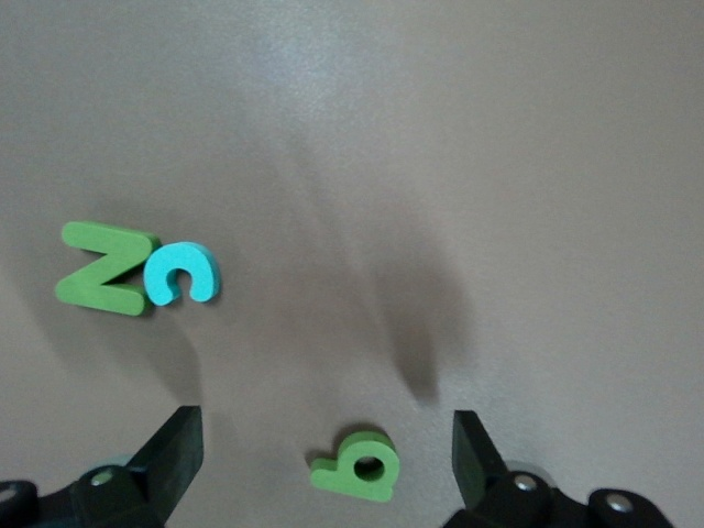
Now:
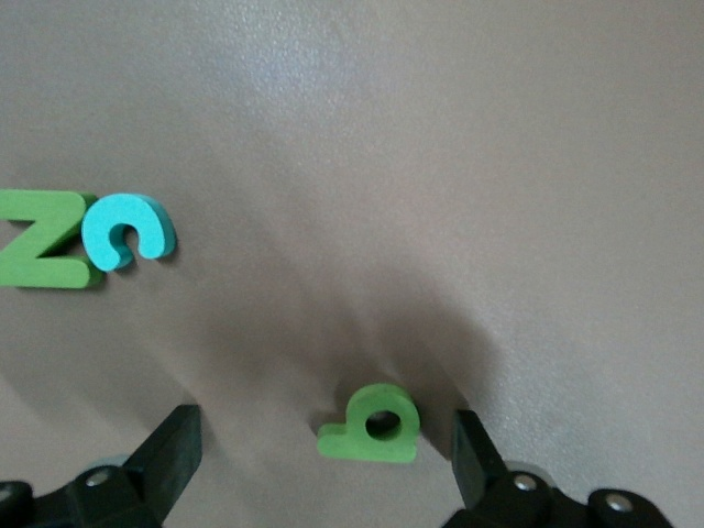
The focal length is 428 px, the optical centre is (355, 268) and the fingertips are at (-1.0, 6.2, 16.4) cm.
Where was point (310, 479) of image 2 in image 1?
[298, 502]
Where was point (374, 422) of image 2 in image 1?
[362, 464]
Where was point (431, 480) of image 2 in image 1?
[399, 517]
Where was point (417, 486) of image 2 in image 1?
[387, 521]
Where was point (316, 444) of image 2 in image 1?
[309, 476]
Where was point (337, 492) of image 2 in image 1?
[320, 517]
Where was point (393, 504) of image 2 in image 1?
out of view
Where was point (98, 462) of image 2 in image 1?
[103, 461]
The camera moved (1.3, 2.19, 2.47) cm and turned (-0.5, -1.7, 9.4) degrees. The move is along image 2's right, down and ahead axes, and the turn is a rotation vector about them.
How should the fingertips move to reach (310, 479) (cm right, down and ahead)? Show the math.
In image 1: (298, 502)
Lens distortion: small
With the camera's turn undone = (298, 502) rotated by (0.5, 1.7, -9.4) degrees = (349, 502)
Disparity in x = 349 − 310 = 39 px
Pixels from centre = 349 − 355 = -6 px
Depth = (focal length × move right − pixels from centre × move ahead) ÷ disparity = (428 × 1.3 − (-6) × 2.47) ÷ 39 = (556.4 − (-14.82)) ÷ 39 = 571.22 ÷ 39 = 14.6 cm
Right of the camera = (x − centre x) × depth ÷ focal length = (310 − 355) × 14.6 ÷ 428 = -1.5 cm
Down from the camera = (y − centre y) × depth ÷ focal length = (479 − 268) × 14.6 ÷ 428 = 7.2 cm
From the fingertips = (right, down, depth) − fingertips = (-1.5, 7.2, 14.6) − (-1.0, 6.2, 16.4) = (-0.5, 1.0, -1.8) cm
Between the fingers? yes
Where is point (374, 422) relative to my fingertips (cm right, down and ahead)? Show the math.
In image 1: (362, 464)
Lens distortion: small
With the camera's turn undone = (362, 464) rotated by (0.5, 1.7, -9.4) degrees = (406, 455)
Disparity in y = 455 − 422 = 33 px
Pixels from centre = 455 − 268 = 187 px
Depth = (focal length × move down − pixels from centre × move ahead) ÷ disparity = (428 × 2.19 − 187 × 2.47) ÷ 33 = (937.32 − 461.89) ÷ 33 = 475.43 ÷ 33 = 14.4 cm
Right of the camera = (x − centre x) × depth ÷ focal length = (374 − 355) × 14.4 ÷ 428 = 0.6 cm
Down from the camera = (y − centre y) × depth ÷ focal length = (422 − 268) × 14.4 ÷ 428 = 5.2 cm
From the fingertips = (right, down, depth) − fingertips = (0.6, 5.2, 14.4) − (-1.0, 6.2, 16.4) = (1.6, -1.0, -2.0) cm
Between the fingers? maybe
